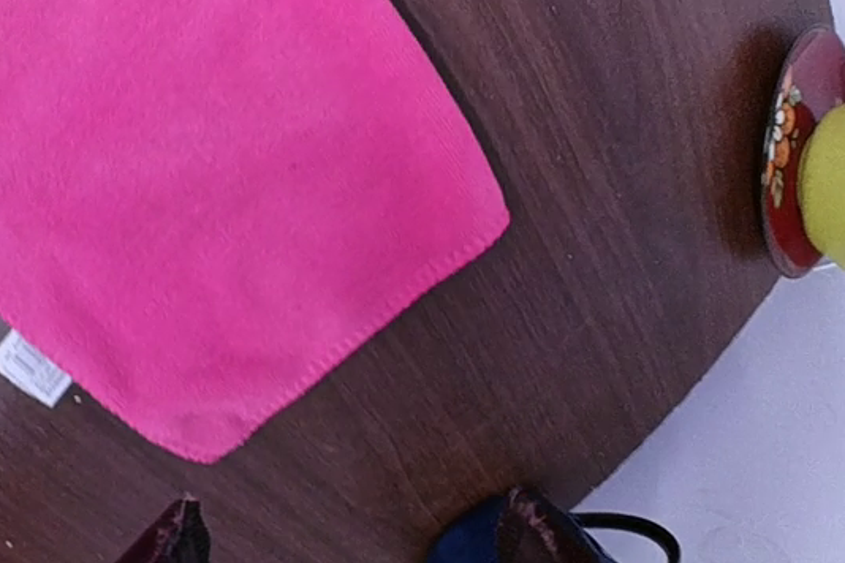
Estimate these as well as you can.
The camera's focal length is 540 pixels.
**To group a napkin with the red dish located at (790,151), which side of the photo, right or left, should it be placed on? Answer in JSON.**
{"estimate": "right"}

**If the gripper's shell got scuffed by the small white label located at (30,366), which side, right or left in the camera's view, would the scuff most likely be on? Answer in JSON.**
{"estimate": "left"}

